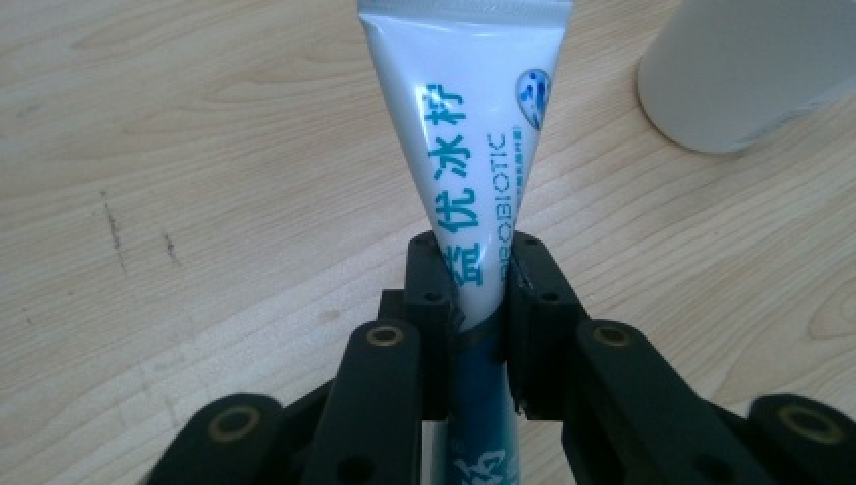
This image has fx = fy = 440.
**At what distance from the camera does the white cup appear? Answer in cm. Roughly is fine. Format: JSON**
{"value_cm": 17}

